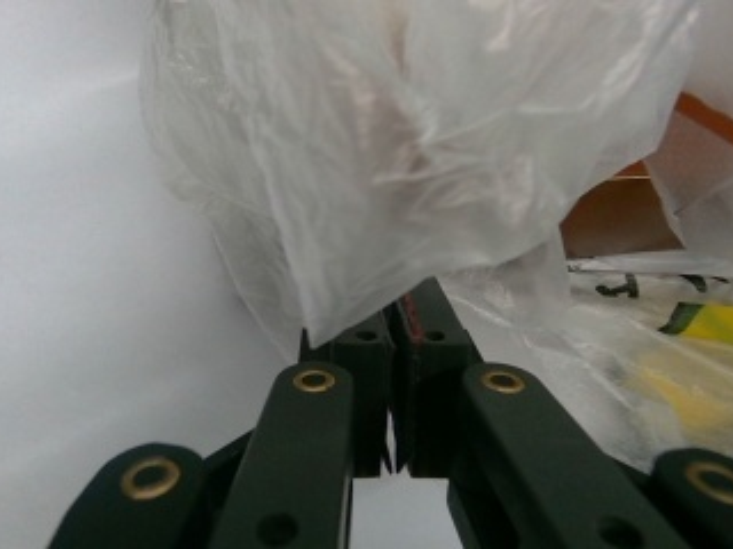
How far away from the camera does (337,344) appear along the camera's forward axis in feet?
0.28

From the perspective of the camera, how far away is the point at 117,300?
0.474 ft

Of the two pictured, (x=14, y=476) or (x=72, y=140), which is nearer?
(x=14, y=476)

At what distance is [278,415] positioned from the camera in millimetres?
66

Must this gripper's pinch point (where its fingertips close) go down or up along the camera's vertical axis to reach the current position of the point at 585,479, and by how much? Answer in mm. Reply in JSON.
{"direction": "down", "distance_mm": 20}

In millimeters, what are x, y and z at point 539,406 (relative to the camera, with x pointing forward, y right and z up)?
(70, 23, -18)

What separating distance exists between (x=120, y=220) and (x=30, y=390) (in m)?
0.06

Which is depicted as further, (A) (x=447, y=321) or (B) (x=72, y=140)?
(B) (x=72, y=140)

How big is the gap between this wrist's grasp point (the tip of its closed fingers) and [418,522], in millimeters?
71

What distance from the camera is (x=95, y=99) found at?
6.95 inches

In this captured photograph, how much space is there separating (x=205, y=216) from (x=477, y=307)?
9.5 centimetres

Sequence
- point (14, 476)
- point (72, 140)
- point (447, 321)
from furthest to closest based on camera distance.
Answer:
point (72, 140)
point (14, 476)
point (447, 321)

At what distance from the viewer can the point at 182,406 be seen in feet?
0.44

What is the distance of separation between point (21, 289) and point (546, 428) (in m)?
0.15

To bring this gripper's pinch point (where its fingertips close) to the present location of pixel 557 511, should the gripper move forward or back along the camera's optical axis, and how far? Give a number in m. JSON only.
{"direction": "back", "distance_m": 0.061}

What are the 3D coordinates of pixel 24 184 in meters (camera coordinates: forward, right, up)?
(0.154, -0.112, 0.030)

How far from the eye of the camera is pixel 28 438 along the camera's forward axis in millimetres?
122

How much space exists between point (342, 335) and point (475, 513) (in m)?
0.04

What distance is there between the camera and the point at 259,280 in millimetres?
153

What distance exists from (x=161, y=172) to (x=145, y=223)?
21 millimetres

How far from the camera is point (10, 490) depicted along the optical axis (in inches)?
4.57

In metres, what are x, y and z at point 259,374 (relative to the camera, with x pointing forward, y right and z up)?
(0.145, -0.032, -0.029)

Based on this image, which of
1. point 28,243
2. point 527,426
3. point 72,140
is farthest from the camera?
point 72,140

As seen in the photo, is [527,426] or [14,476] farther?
[14,476]

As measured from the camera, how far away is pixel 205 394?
0.14 meters

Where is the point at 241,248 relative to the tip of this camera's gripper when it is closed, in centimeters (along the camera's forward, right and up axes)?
(4.3, -4.1, 1.0)

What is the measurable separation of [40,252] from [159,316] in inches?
1.67
